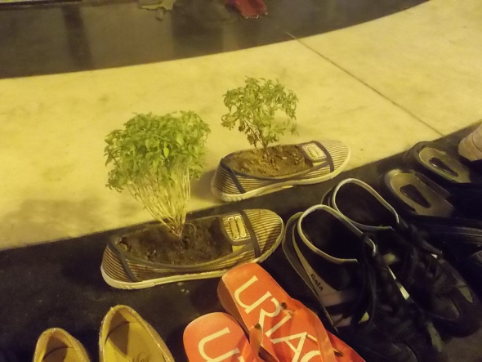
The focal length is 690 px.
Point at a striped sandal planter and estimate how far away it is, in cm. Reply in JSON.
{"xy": [236, 234], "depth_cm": 97.0}
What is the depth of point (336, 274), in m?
0.914
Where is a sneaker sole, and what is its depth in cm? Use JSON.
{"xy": [184, 276], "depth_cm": 94.9}
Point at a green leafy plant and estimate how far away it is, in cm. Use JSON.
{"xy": [158, 163], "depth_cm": 84.4}
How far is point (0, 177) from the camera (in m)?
1.122
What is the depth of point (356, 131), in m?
1.253
